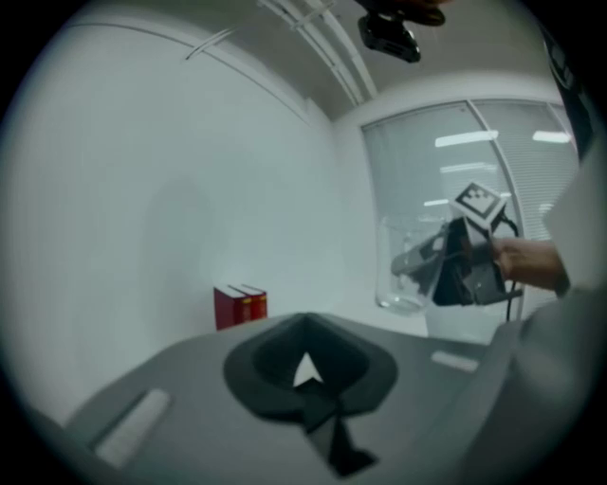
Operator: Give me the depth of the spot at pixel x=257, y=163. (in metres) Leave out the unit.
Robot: 0.55
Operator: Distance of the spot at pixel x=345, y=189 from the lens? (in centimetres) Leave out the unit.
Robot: 116
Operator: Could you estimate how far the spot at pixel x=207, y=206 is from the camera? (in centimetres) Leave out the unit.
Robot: 39
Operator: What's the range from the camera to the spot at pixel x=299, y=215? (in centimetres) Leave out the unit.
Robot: 73
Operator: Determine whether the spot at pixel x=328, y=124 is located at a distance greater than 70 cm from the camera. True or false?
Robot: true
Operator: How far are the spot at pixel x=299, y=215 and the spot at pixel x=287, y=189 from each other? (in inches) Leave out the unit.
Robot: 6
